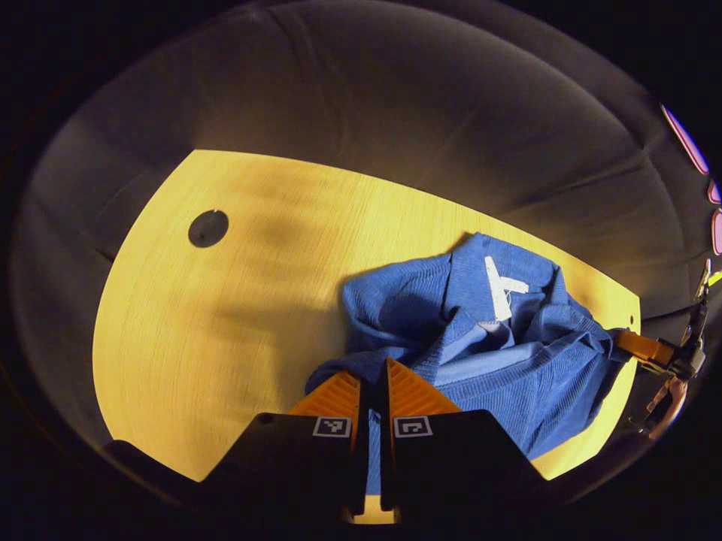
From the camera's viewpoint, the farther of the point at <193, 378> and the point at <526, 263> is the point at <526, 263>.
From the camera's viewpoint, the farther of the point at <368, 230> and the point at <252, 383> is the point at <368, 230>.
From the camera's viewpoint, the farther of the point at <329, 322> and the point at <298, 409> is the point at <329, 322>.
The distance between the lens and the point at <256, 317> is 23 cm.
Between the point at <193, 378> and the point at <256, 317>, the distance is 12 cm.
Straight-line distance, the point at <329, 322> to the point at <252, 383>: 11 cm.
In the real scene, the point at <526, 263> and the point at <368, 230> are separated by 22 cm, point to point.
